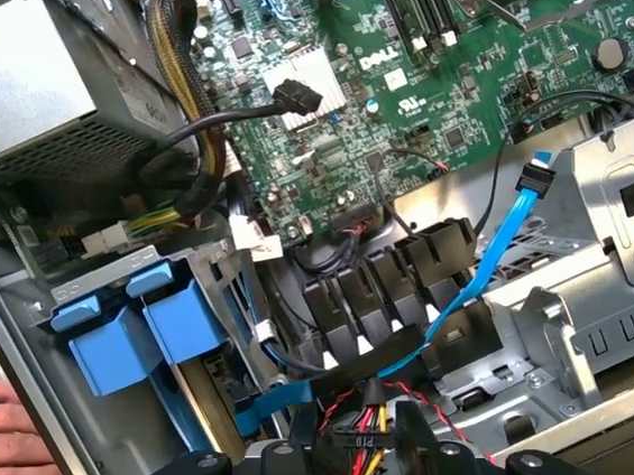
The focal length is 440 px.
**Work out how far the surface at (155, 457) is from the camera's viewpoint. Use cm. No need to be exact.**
It's roughly 22 centimeters from the lens.

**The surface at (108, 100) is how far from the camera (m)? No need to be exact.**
Depth: 0.18 meters.

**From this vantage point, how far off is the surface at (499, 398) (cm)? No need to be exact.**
It's 22 centimeters away.

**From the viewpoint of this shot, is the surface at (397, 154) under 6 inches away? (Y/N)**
N

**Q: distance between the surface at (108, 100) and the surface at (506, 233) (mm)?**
Straight line: 181 millimeters.

